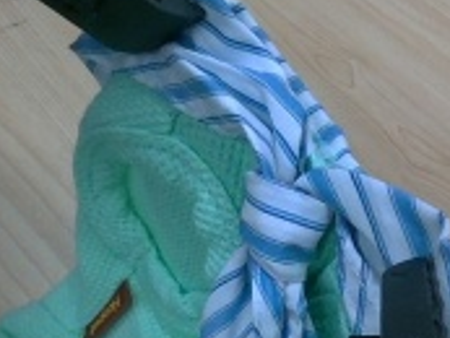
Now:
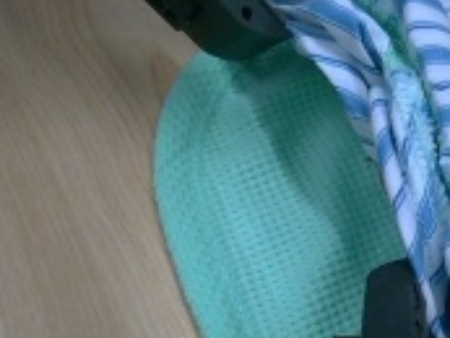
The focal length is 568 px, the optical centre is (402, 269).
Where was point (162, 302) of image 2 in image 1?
out of view
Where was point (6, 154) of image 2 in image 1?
out of view
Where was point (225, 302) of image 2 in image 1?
out of view
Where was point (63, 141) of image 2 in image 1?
out of view
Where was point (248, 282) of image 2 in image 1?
out of view
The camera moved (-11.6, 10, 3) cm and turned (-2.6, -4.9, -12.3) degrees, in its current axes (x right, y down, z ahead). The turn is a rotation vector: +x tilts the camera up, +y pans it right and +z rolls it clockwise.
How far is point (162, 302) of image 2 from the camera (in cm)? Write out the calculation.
Match in image 1: out of view, so can't triangulate
Estimated depth ≈ 14.2 cm
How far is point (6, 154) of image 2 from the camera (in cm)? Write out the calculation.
Match in image 1: out of view, so can't triangulate
Estimated depth ≈ 15.3 cm
